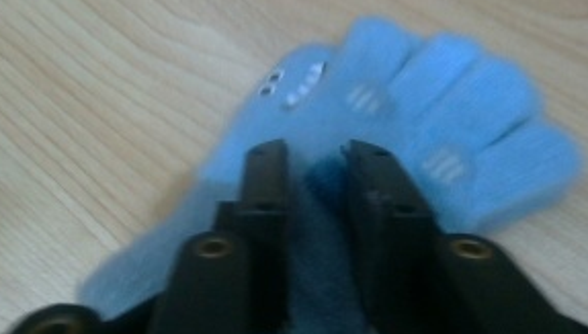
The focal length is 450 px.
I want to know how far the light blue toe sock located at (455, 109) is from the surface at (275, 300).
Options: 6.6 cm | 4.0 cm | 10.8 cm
6.6 cm
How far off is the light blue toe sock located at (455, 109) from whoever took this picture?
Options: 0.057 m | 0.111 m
0.111 m
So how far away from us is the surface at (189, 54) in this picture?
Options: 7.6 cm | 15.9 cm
15.9 cm
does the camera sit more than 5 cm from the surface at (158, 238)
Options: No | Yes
Yes
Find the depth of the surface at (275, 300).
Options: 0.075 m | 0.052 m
0.075 m
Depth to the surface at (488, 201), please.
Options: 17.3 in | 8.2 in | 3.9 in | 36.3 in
3.9 in
